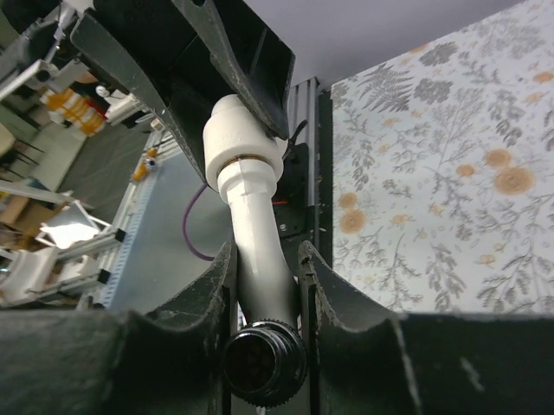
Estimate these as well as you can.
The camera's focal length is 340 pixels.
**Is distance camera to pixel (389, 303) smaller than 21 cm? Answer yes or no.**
no

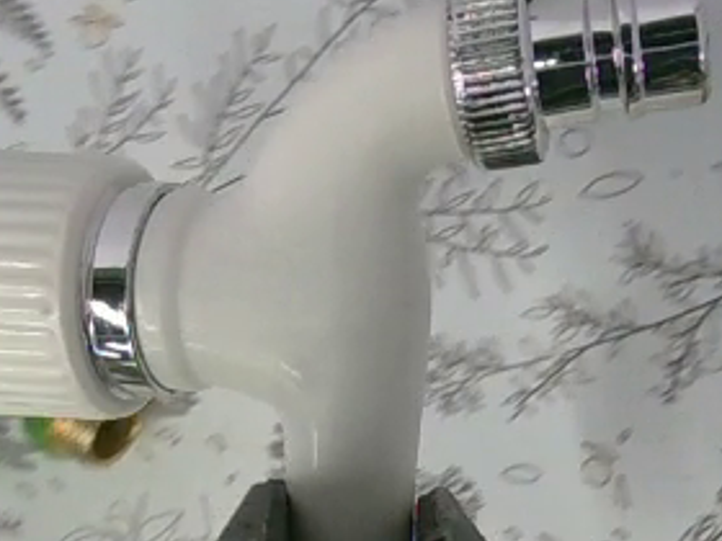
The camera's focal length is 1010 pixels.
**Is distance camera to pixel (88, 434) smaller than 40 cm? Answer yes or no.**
yes

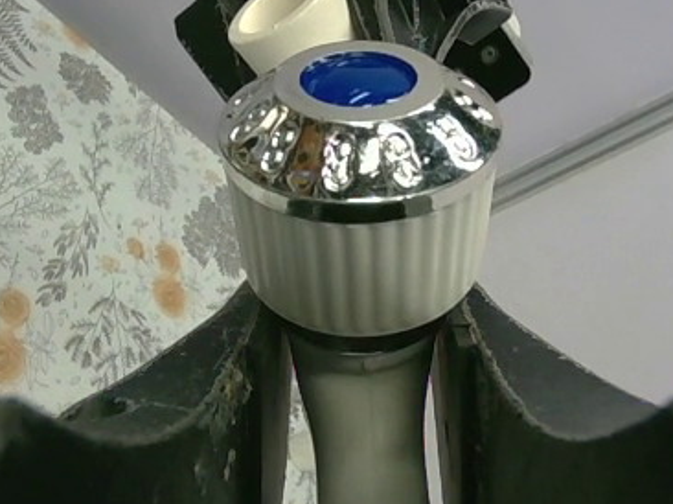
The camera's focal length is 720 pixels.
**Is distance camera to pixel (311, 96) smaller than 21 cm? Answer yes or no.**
yes

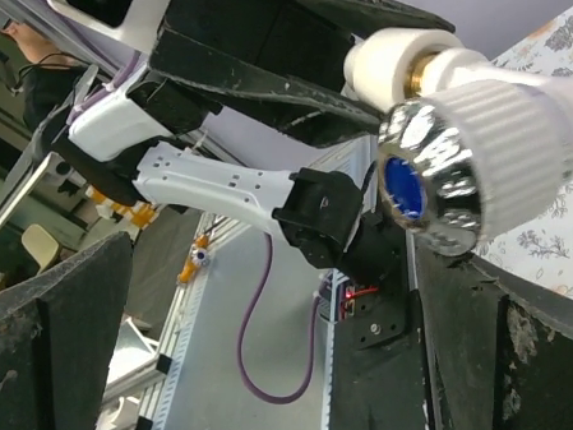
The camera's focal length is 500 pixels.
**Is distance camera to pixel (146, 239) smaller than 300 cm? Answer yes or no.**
no

